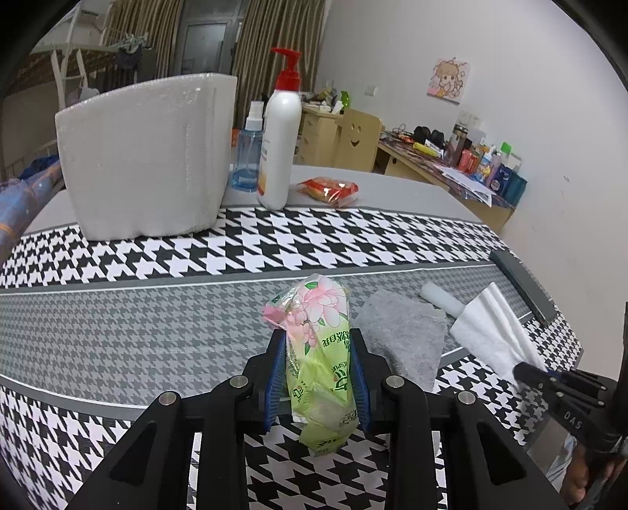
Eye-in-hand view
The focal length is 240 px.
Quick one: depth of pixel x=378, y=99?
1.620 meters
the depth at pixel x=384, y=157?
0.982 meters
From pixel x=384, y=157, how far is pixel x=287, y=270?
0.986 meters
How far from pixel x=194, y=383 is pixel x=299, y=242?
0.174 meters
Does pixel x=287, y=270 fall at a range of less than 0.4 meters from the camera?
yes
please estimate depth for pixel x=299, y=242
0.255 meters
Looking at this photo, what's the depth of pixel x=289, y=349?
0.110 meters
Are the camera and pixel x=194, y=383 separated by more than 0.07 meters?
yes
